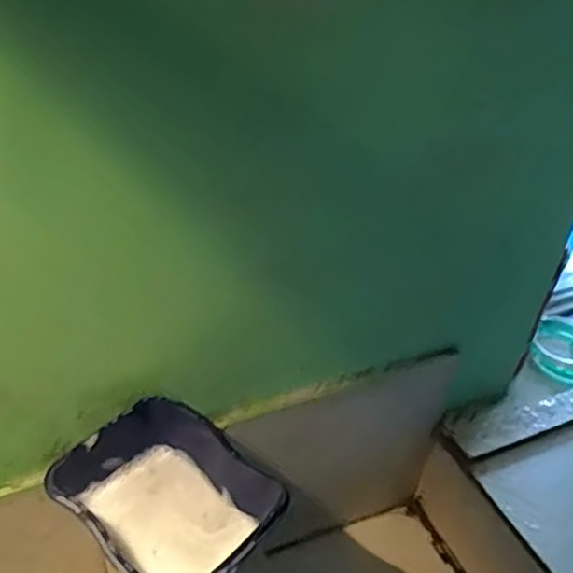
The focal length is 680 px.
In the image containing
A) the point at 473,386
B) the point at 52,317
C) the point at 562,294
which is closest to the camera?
the point at 52,317

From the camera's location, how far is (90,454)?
2.301ft

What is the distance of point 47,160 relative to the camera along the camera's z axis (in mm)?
552

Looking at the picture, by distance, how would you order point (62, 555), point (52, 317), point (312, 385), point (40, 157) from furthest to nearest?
1. point (62, 555)
2. point (312, 385)
3. point (52, 317)
4. point (40, 157)

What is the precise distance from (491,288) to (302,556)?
0.499 metres

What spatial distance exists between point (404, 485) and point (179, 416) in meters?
0.592

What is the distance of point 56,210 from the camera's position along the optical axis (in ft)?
1.906

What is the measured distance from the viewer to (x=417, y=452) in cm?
108.7

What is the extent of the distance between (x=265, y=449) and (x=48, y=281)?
0.400 metres

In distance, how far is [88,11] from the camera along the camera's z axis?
0.530 m

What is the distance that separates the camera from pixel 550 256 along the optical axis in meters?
0.940

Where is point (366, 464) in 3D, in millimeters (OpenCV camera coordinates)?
(119, 266, 1025)

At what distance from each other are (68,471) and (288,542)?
0.454 m

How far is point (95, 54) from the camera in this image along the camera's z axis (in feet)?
1.794

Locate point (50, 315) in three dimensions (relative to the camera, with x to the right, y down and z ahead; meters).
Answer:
(-0.220, 0.027, 0.628)

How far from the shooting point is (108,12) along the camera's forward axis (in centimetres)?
54.5

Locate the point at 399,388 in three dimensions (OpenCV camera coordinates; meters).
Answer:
(0.159, 0.144, 0.969)

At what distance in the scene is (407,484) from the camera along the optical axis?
3.900 feet

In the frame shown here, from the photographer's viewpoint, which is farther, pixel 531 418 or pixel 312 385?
pixel 531 418

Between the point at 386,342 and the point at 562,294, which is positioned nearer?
the point at 386,342

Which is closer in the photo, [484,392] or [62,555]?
[62,555]

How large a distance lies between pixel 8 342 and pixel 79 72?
25.3 centimetres

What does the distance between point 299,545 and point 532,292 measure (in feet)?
1.710
